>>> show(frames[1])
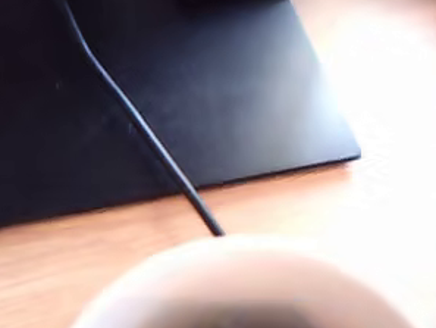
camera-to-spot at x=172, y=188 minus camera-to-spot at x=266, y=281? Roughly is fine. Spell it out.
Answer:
Four inches.
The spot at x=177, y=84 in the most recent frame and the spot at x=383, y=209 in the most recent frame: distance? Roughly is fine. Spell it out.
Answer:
Four inches.
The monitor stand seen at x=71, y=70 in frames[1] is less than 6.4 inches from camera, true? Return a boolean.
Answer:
False
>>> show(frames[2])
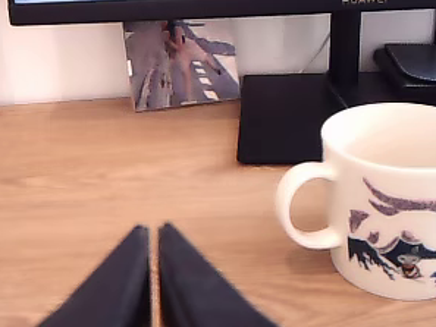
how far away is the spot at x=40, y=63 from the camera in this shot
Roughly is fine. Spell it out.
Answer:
Twenty-four inches.
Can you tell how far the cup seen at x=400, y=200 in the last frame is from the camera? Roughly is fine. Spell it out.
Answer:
Thirteen inches.
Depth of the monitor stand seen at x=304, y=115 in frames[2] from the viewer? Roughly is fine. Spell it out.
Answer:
Twenty-two inches.
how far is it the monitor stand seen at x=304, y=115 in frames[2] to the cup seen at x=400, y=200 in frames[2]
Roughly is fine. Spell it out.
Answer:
Nine inches.
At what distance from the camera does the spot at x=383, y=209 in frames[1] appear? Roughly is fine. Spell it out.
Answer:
Ten inches.
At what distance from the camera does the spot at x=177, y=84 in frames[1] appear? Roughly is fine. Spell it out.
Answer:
Eleven inches.
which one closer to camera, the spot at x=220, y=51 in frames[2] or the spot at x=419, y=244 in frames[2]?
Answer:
The spot at x=419, y=244 in frames[2].
